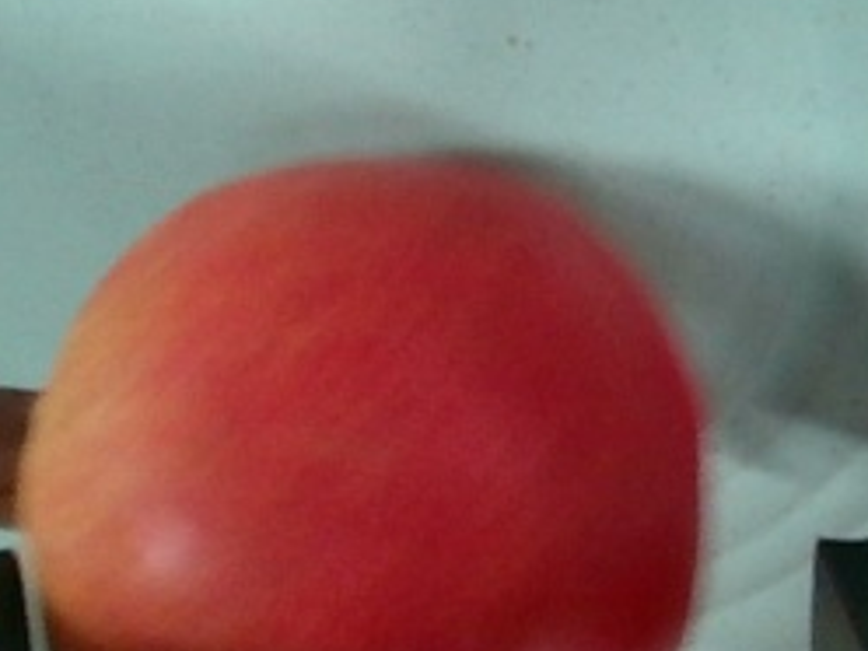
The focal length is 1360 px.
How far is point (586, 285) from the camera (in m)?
0.138
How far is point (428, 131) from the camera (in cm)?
15.9
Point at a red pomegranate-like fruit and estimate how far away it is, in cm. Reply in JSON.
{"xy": [369, 502], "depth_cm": 12.3}
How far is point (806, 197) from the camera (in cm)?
14.8
